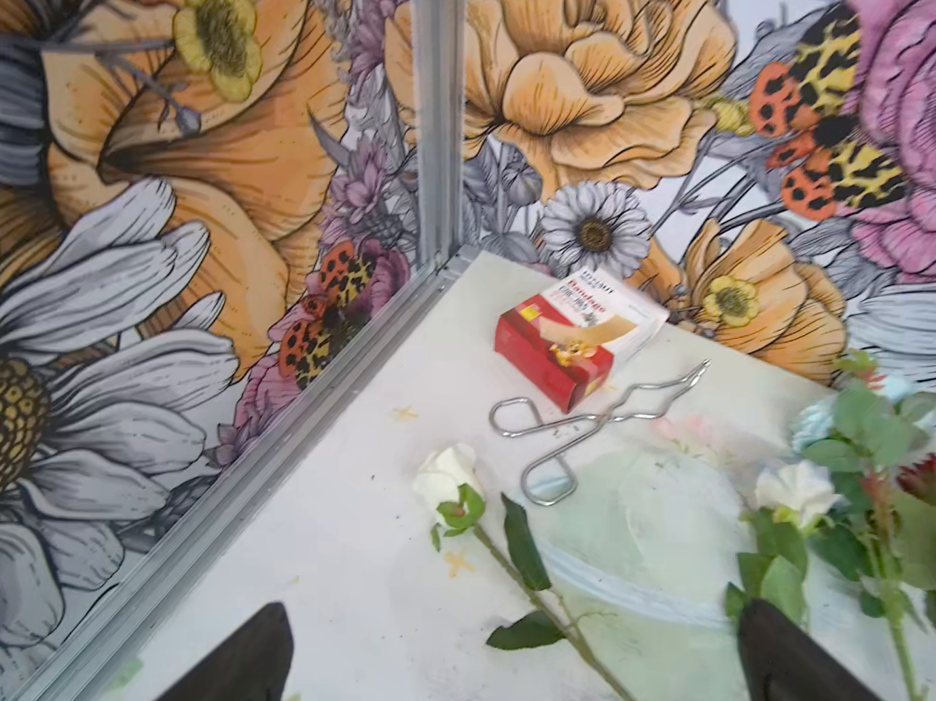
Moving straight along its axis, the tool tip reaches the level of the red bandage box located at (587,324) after 35.9 cm.
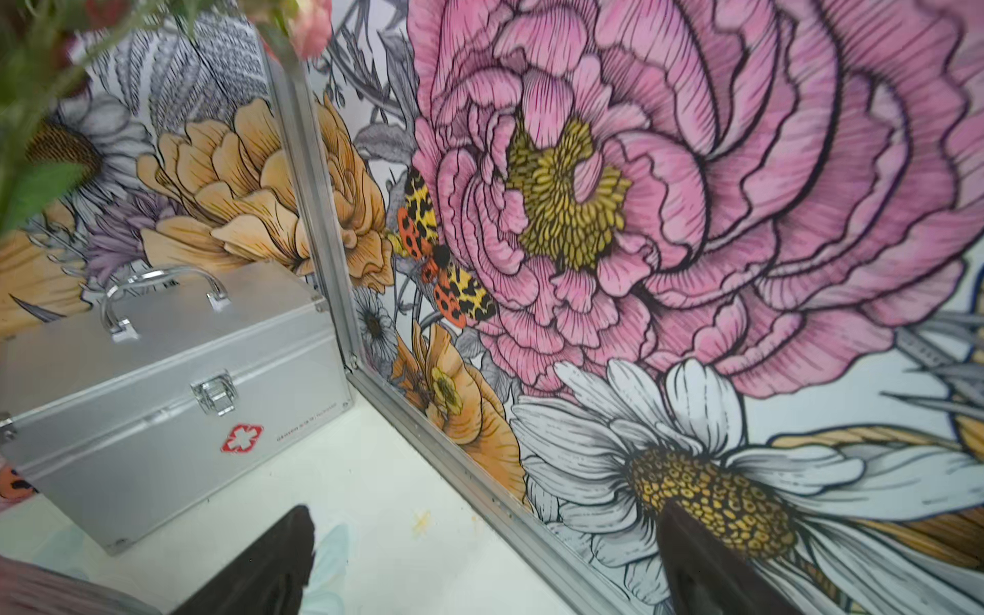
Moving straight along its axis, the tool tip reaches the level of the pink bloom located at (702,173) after 12.3 cm.
